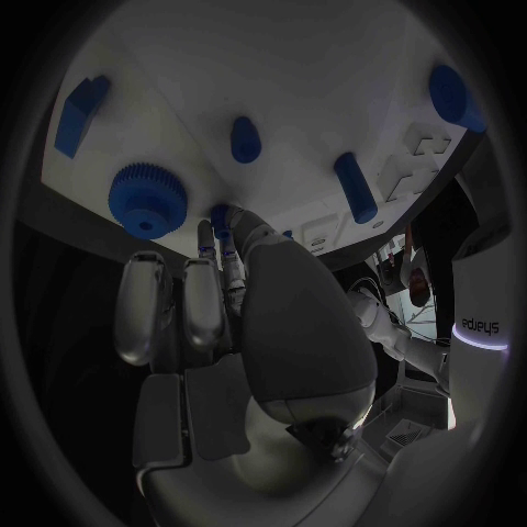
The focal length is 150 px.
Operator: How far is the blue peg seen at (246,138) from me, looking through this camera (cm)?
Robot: It's about 5.0 centimetres away.
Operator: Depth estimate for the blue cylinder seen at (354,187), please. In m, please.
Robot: 0.077 metres from the camera.
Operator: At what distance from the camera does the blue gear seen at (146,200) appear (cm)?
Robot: Approximately 7.4 centimetres.
